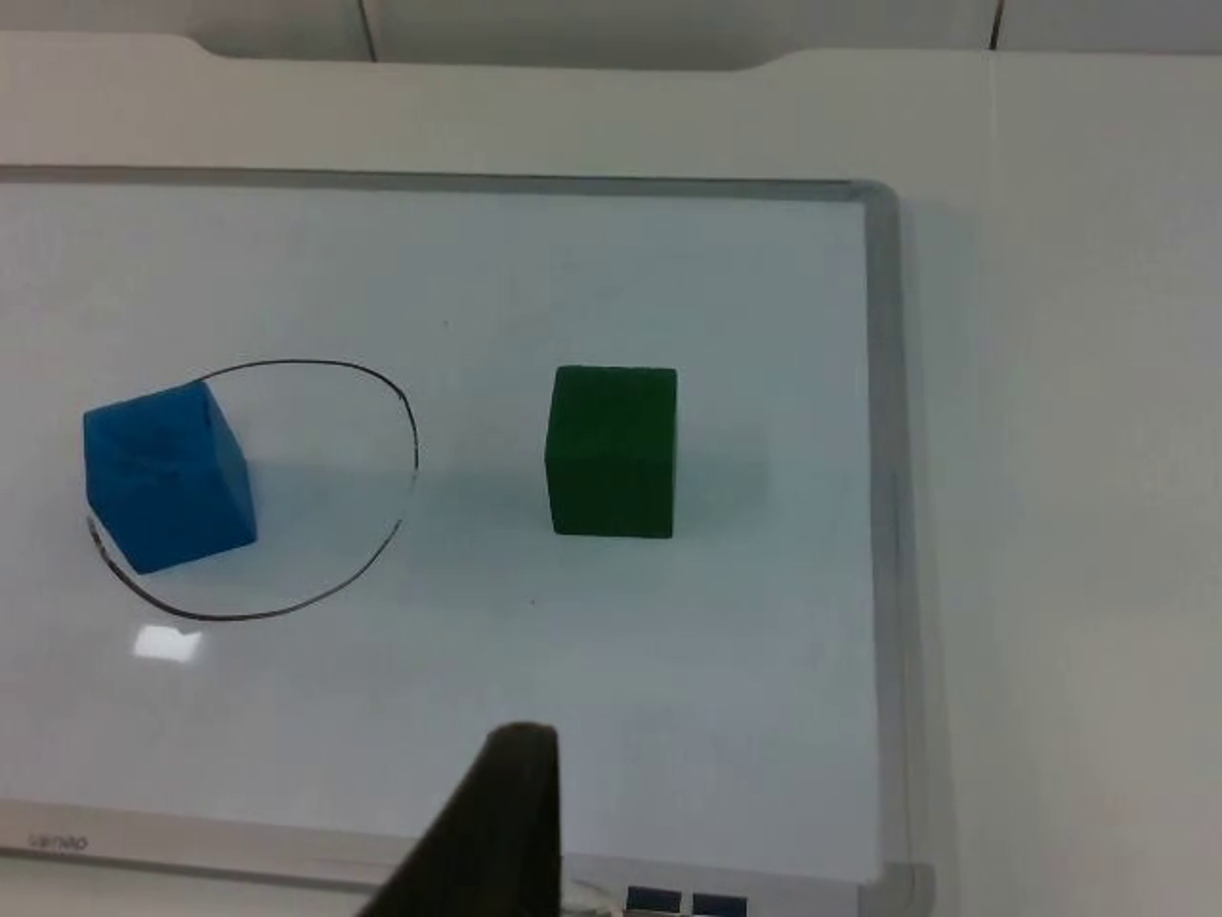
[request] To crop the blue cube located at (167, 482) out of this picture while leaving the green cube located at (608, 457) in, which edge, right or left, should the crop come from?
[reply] Left
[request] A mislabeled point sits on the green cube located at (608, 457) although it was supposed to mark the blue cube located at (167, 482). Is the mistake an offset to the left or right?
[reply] Right
